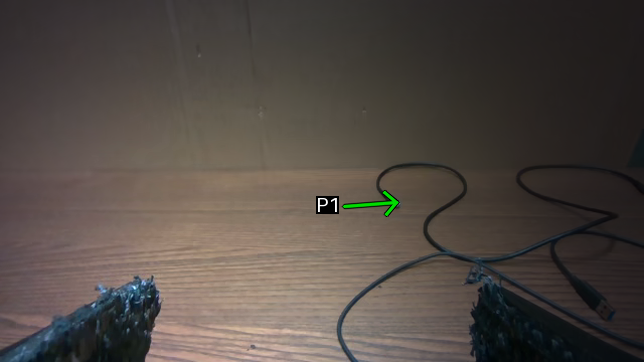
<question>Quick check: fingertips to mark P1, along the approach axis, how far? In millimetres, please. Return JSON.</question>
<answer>{"result_mm": 371}</answer>
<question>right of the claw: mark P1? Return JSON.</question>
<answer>{"result": true}</answer>
